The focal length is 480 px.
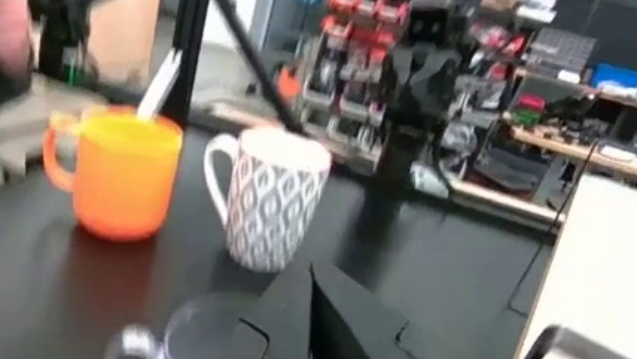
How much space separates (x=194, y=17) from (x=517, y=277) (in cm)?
54.4

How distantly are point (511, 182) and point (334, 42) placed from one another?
1.271 m

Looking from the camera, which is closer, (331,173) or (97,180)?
(97,180)

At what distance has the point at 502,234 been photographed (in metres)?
0.684

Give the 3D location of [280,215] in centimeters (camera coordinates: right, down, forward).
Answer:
(-3.3, 3.0, 39.5)

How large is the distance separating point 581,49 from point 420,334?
157.74 inches

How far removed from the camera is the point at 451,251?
1.905 feet

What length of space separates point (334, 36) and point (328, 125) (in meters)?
0.407

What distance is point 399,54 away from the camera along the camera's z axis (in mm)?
537

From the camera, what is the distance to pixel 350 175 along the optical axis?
72.6 centimetres

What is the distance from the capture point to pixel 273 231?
0.401 metres

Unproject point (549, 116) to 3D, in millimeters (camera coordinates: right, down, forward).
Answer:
(1015, -275, 2262)

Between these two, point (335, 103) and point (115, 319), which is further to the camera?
point (335, 103)

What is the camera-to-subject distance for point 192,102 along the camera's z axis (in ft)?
2.616

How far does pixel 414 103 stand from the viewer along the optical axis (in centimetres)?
51.4

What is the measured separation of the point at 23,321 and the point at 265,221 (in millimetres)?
193

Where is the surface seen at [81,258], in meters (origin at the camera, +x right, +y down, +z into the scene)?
(-0.189, 0.063, 0.356)

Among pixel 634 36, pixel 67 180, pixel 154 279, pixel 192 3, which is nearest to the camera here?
pixel 154 279

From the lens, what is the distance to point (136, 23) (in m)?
3.587

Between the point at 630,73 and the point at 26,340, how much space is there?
160.89 inches

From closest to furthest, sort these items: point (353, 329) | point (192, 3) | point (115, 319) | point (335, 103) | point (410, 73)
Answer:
point (353, 329)
point (115, 319)
point (410, 73)
point (192, 3)
point (335, 103)

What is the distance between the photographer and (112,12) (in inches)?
133.83

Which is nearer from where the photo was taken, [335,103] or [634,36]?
[335,103]
